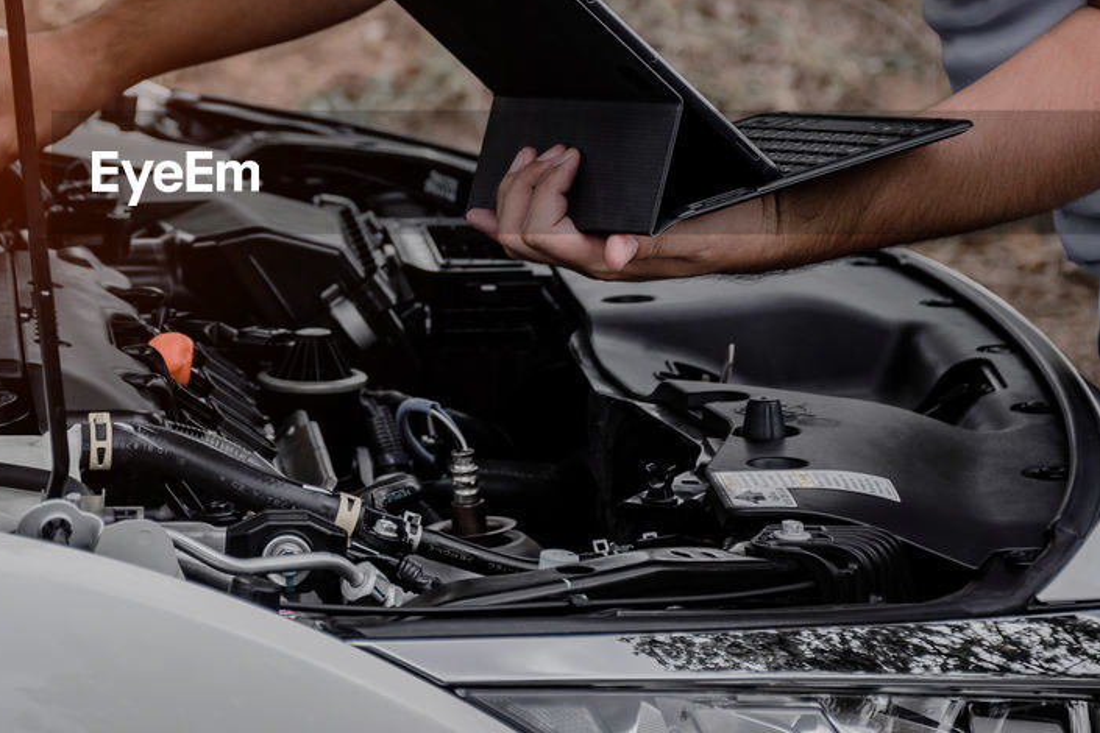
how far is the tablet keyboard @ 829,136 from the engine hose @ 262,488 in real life about 35 cm
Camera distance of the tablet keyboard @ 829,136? about 116 cm
